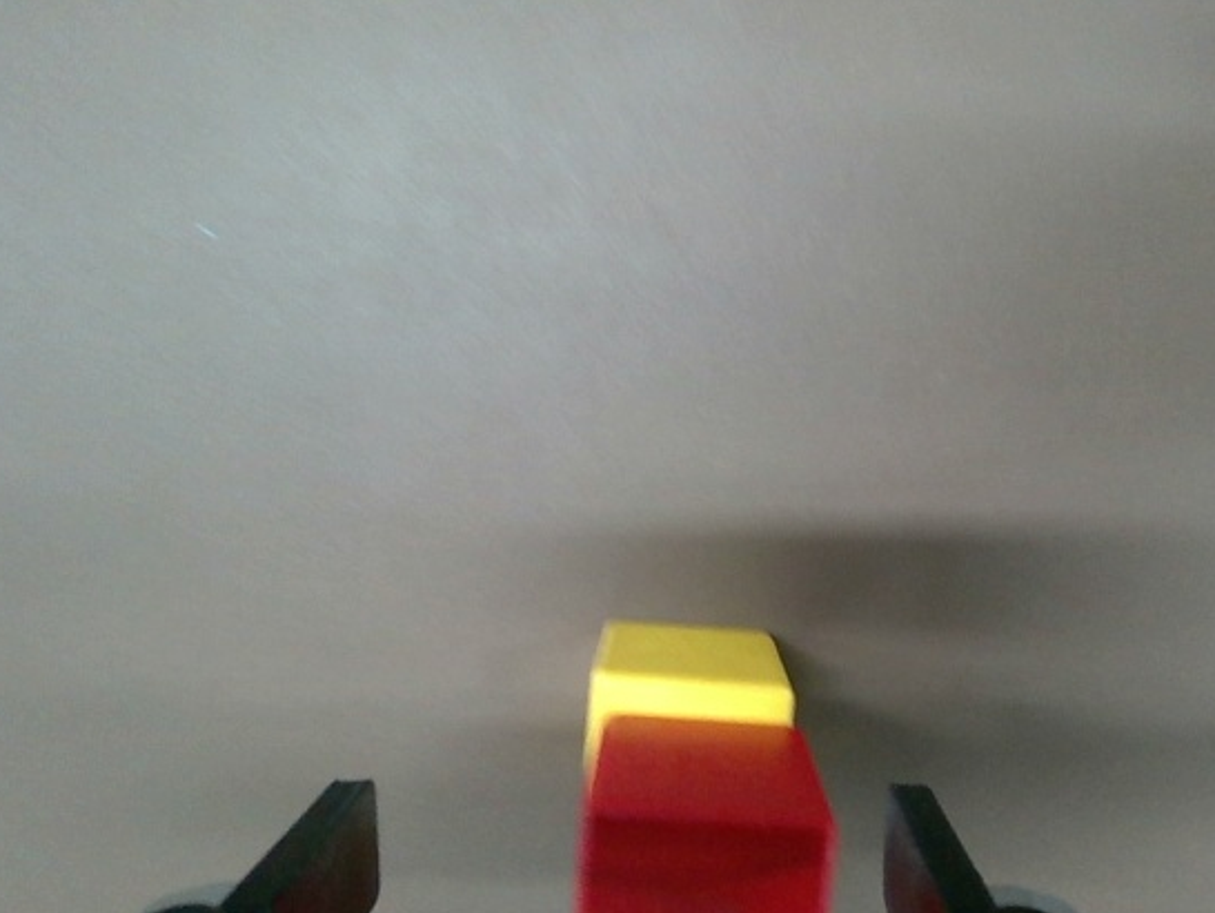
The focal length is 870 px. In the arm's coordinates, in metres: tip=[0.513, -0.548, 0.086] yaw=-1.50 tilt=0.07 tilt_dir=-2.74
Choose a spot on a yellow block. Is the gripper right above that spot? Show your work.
Yellow block: at (653, 669)
Going straight down, the gripper lands at: (636, 773)
Error right in the picture ≈ 0.003 m
Error up in the picture ≈ 0.007 m
Picture right, in the arm's axes = (cos(yaw), sin(yaw)) = (cos(-1.50), sin(-1.50)) = (0.071, -0.997)
Picture up, in the arm's axes = (-sin(yaw), cos(yaw)) = (0.997, 0.071)
Move = error right × picture right + error up × picture up = 0.003 × (0.071, -0.997) + 0.007 × (0.997, 0.071) = (0.007, -0.002) m
Target = tip + move = (0.513, -0.548) + (0.007, -0.002) = (0.520, -0.550) m
Length of the move = √(0.007² + (-0.002)²) = 0.007 m
Lined up (within 0.02 m)? 0.007 < 0.02, so yes
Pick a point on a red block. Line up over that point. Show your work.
Red block: at (708, 829)
Going straight down, the gripper lands at: (636, 773)
Error right in the picture ≈ 0.015 m
Error up in the picture ≈ -0.007 m
Picture right, in the arm's axes = (cos(yaw), sin(yaw)) = (cos(-1.50), sin(-1.50)) = (0.071, -0.997)
Picture up, in the arm's axes = (-sin(yaw), cos(yaw)) = (0.997, 0.071)
Move = error right × picture right + error up × picture up = 0.015 × (0.071, -0.997) + (-0.007) × (0.997, 0.071) = (-0.006, -0.015) m
Target = tip + move = (0.513, -0.548) + (-0.006, -0.015) = (0.507, -0.563) m
Length of the move = √((-0.006)² + (-0.015)²) = 0.016 m
Lined up already (within 0.02 m)? 0.016 < 0.02, so yes
